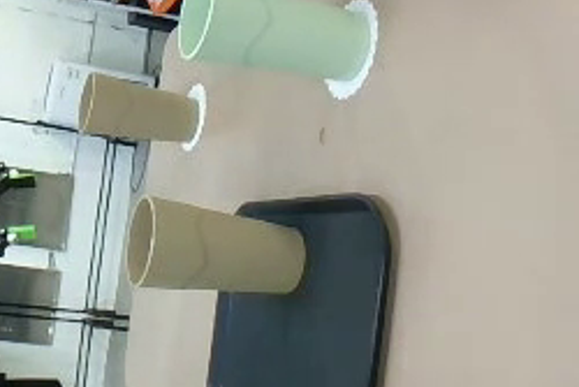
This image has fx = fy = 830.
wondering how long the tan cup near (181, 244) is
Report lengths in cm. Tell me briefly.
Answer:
The estimated length of the tan cup near (181, 244) is 17.0 cm.
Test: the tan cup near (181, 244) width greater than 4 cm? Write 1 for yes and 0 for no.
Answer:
1
